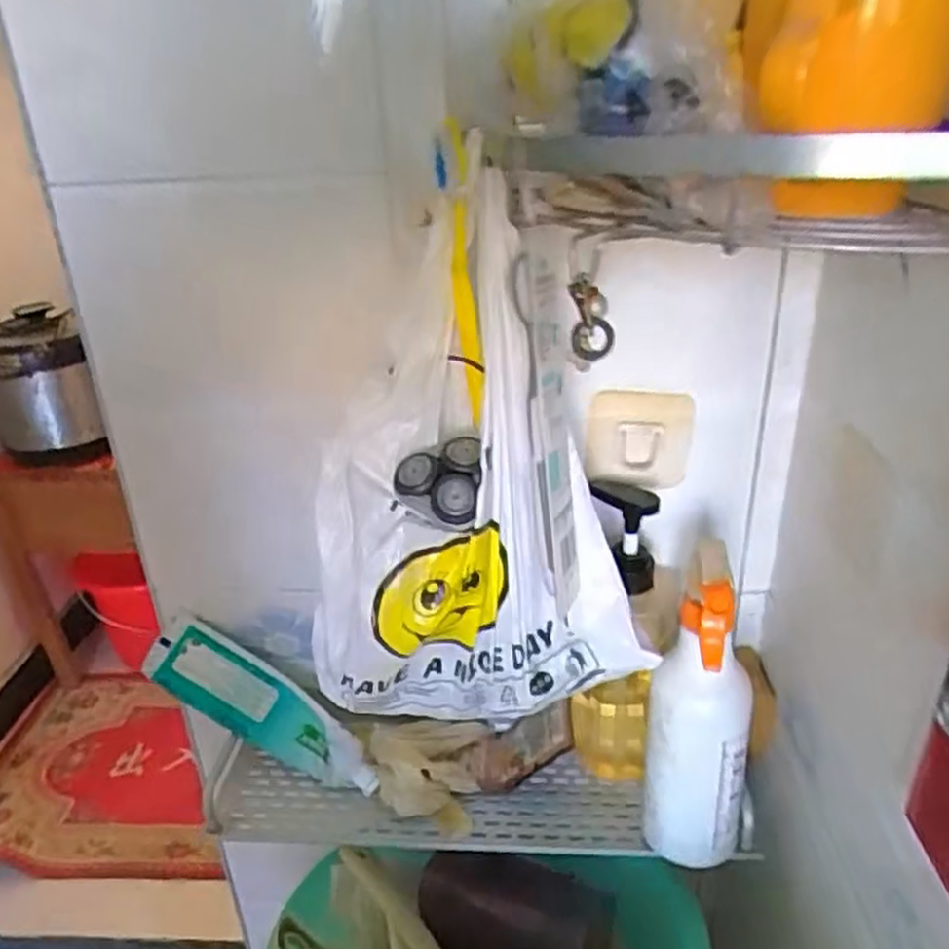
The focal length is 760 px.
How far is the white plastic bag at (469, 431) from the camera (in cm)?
43.9
